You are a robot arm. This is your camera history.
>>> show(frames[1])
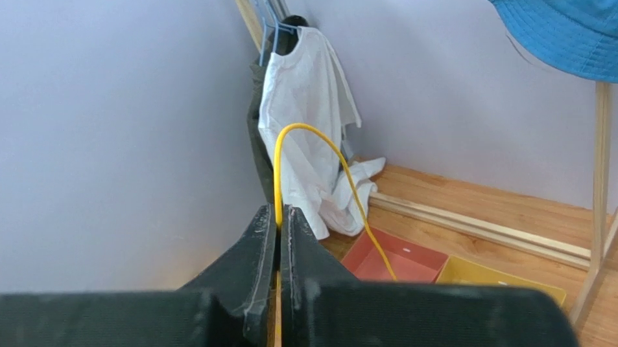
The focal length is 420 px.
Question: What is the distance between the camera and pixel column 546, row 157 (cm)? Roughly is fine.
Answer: 81 centimetres

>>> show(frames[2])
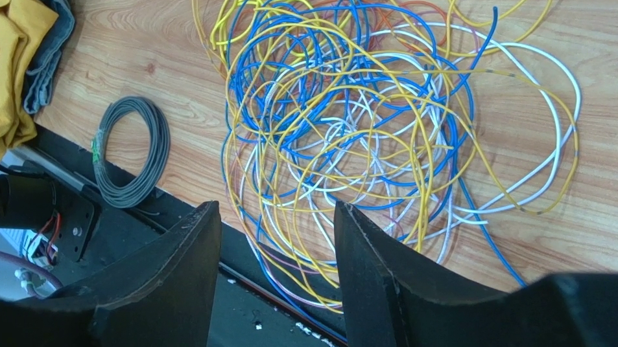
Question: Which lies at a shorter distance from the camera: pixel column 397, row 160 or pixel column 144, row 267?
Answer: Pixel column 144, row 267

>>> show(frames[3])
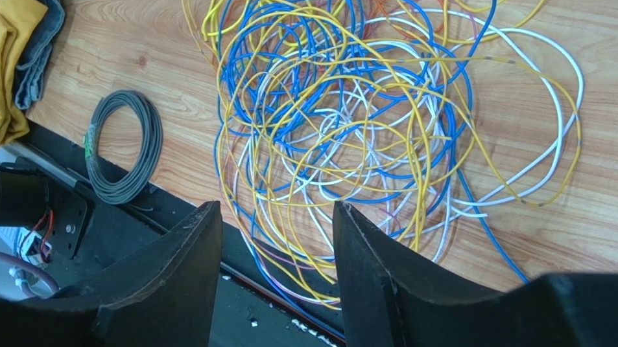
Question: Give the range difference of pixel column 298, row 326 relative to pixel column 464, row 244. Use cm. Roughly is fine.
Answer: 5 centimetres

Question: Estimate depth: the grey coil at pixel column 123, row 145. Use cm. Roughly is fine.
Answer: 44 centimetres

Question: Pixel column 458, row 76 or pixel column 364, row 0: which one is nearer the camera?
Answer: Pixel column 458, row 76

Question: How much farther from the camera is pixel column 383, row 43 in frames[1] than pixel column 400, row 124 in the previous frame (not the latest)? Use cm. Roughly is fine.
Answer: 58 centimetres

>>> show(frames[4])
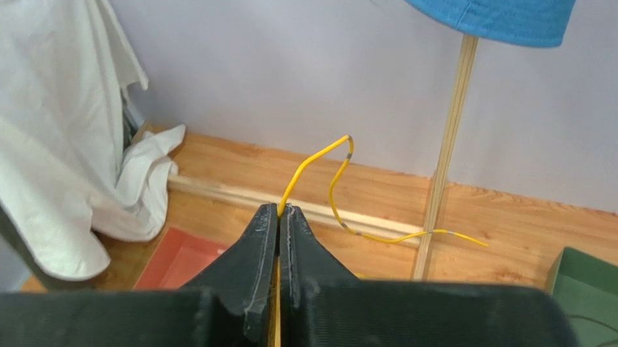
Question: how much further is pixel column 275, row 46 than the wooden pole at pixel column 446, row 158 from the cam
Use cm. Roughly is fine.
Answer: 14 centimetres

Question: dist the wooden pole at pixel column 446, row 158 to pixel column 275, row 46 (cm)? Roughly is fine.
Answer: 30 centimetres

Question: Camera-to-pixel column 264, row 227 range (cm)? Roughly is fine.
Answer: 12 centimetres

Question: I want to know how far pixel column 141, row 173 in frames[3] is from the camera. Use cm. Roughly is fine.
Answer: 40 centimetres

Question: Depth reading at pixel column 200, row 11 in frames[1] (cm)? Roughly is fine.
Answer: 85 centimetres

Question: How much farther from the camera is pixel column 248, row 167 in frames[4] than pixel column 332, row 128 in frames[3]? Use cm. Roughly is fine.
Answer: 49 centimetres

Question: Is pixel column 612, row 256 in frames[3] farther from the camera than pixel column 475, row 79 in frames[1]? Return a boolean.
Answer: False

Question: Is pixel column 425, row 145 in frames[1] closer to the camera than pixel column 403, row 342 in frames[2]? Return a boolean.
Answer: False

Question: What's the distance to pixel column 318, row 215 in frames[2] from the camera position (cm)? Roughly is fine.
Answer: 31 centimetres

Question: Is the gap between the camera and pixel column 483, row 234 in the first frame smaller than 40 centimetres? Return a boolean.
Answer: False

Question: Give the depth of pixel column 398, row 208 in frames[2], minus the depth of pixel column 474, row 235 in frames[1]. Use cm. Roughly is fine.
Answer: -59 centimetres

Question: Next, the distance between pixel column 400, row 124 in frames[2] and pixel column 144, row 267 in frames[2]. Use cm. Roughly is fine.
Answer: 23 centimetres

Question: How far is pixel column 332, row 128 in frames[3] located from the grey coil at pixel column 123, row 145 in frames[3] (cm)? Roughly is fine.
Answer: 25 centimetres

